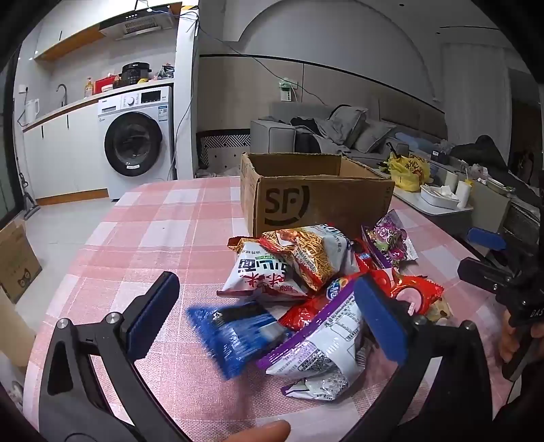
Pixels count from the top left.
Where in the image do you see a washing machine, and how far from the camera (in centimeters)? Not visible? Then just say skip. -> [136, 143], 151.1 centimeters
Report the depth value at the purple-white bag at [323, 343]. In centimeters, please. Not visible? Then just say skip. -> About 12.3 centimeters
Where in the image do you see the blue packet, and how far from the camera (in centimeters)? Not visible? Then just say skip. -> [235, 337], 16.0 centimeters
